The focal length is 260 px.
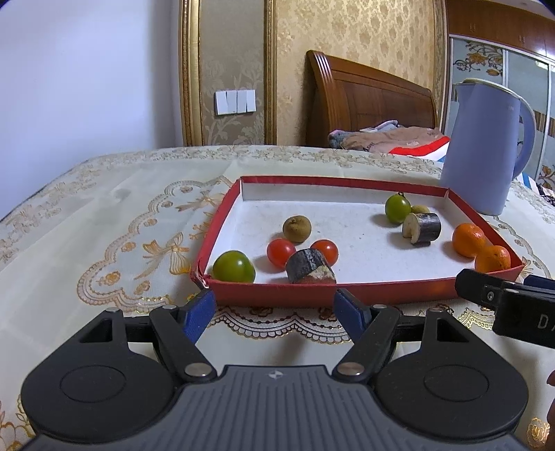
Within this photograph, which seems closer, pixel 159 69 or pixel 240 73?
pixel 159 69

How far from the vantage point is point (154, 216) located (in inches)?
12.61

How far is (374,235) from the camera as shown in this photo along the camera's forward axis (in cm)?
28.5

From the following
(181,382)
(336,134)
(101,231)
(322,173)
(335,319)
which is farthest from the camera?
(336,134)

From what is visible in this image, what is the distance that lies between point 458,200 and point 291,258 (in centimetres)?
28.7

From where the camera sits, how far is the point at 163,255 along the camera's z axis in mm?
245

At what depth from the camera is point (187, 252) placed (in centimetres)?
25.1

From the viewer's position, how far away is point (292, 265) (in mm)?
198

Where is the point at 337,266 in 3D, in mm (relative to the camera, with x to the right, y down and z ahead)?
(60, 34, 240)

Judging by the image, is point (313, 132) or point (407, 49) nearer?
point (313, 132)

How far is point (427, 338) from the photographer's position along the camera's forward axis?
0.224ft

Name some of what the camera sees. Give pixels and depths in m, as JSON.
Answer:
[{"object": "lavender electric kettle", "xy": [486, 153], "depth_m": 0.318}, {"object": "wooden headboard", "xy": [368, 101], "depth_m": 1.327}, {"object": "red tray", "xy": [271, 295], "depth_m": 0.181}]

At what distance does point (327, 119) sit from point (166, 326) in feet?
4.00

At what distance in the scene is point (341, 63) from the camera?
3.753 ft

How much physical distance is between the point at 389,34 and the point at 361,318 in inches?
83.21

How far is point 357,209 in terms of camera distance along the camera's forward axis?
33.4 cm

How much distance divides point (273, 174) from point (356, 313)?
1.223 ft

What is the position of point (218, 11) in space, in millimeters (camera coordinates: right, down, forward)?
(-208, -802, 682)
